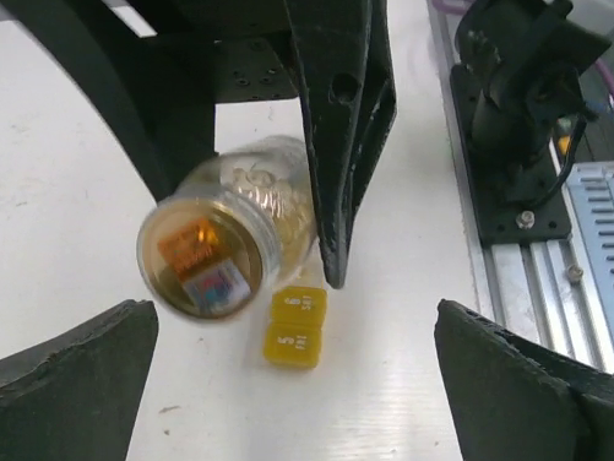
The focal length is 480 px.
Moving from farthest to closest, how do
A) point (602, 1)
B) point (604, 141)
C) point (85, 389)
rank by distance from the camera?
point (604, 141) > point (602, 1) > point (85, 389)

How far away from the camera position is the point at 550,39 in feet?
0.98

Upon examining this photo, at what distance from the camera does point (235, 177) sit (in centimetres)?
15.3

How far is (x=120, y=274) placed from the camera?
410 mm

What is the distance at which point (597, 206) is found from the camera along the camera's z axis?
399 mm

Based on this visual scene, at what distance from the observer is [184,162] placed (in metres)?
0.18

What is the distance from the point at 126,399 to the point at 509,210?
350mm

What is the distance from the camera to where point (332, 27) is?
0.12m

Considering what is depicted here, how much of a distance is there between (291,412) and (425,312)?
12.6 centimetres

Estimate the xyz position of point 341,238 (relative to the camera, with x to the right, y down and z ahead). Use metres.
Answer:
(0.012, 0.003, 0.173)

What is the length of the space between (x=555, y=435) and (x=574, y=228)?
0.36m

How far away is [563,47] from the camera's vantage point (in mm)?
303

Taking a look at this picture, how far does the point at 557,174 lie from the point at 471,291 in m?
0.13

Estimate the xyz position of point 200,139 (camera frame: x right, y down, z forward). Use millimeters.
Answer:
(-43, -37, 196)

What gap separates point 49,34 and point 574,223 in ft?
1.28

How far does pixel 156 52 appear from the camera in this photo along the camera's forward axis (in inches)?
6.55

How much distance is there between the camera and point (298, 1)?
118 mm

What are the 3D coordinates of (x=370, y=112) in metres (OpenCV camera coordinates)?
(0.022, -0.042, 0.173)

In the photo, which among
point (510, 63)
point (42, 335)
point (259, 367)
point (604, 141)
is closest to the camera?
point (510, 63)

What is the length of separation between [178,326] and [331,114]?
0.932ft

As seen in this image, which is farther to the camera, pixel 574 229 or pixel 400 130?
pixel 400 130

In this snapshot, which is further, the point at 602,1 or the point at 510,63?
the point at 510,63
